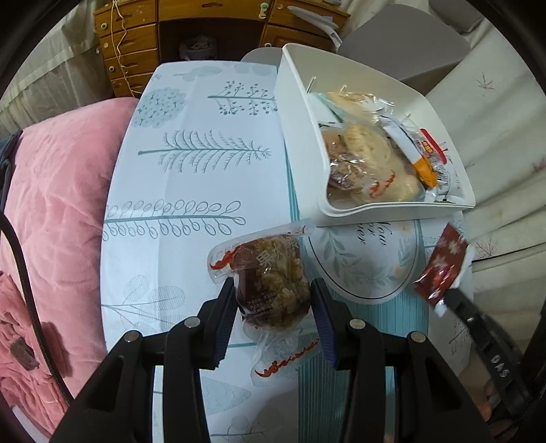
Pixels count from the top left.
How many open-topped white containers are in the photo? There is one open-topped white container.
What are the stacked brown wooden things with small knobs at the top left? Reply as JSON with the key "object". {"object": "drawers"}
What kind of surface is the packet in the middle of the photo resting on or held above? A table with a leaf-patterned cloth
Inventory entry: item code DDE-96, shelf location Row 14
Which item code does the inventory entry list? The item code listed is DDE-96.
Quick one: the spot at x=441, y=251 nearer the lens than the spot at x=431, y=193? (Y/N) Y
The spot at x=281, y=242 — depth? 110 mm
